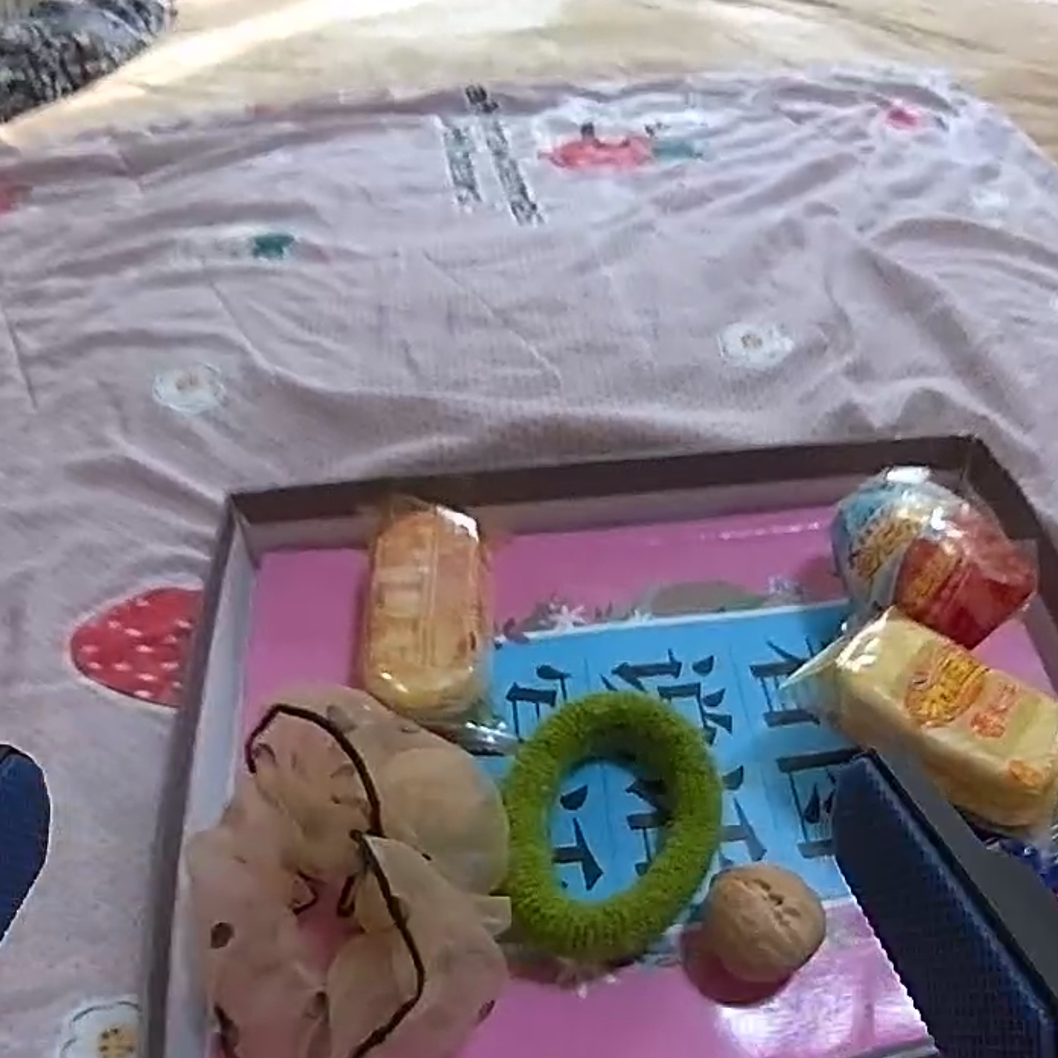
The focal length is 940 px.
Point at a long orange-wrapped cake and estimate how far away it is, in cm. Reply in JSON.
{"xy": [417, 608], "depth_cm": 30.7}
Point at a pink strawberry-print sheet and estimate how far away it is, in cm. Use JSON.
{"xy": [463, 289], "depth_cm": 48.7}
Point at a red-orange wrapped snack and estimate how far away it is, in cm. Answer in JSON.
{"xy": [927, 557], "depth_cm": 27.6}
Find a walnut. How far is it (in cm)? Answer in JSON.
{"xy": [754, 930], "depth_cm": 21.5}
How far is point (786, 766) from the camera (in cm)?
27.7
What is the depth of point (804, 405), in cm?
39.9
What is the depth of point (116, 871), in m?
0.27
